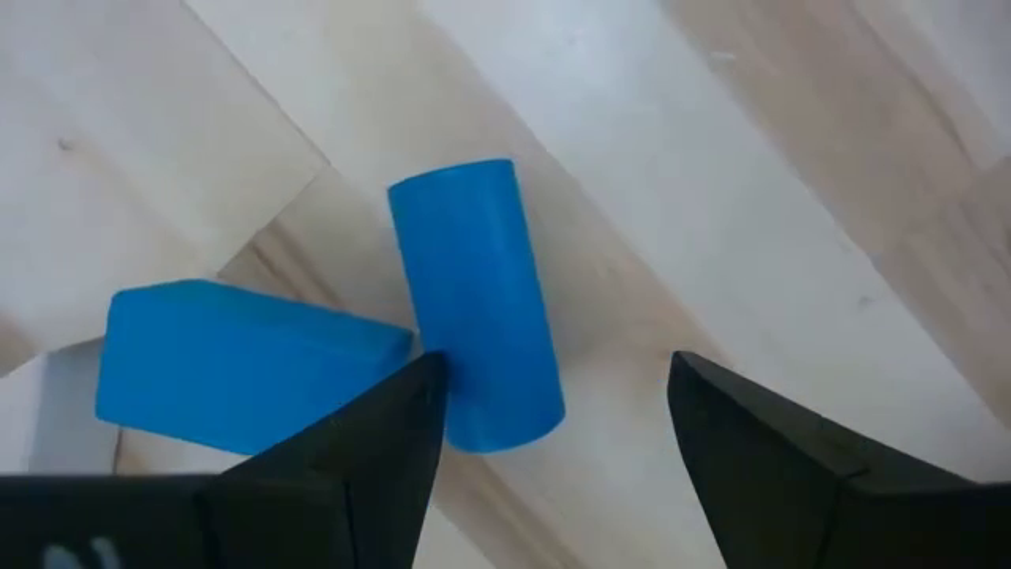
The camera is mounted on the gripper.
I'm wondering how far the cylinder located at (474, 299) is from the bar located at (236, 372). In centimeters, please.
Just about 5.4 centimetres.
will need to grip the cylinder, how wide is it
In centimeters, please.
It's about 2.8 centimetres across.
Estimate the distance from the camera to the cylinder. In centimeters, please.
Estimated at 10.9 centimetres.
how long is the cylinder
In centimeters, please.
It's about 6.1 centimetres long.
